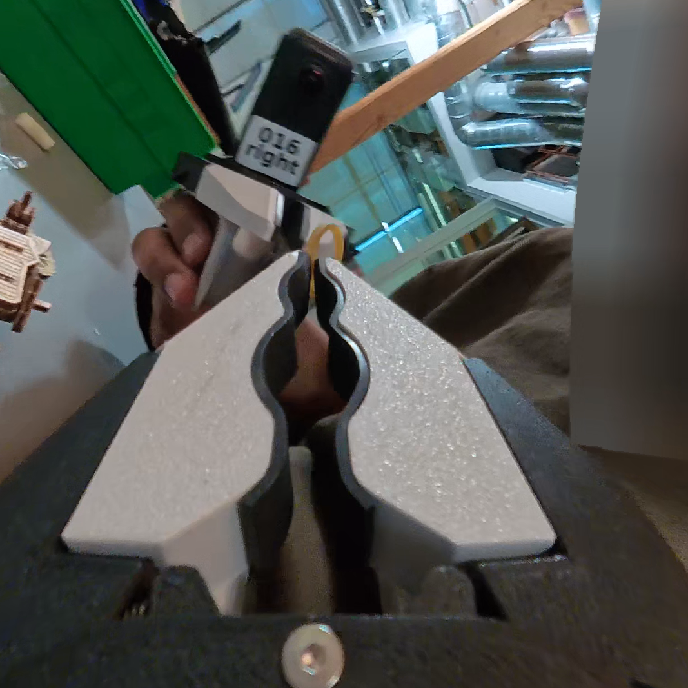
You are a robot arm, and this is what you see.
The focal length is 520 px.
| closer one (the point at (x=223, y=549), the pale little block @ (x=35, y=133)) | The point at (x=223, y=549). |
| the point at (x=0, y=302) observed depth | 5.5 inches. |
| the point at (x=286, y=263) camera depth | 4.8 inches. |
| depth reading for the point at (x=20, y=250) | 6.4 inches. |
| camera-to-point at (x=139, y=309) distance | 13.0 inches. |
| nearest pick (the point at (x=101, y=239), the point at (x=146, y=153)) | The point at (x=101, y=239). |
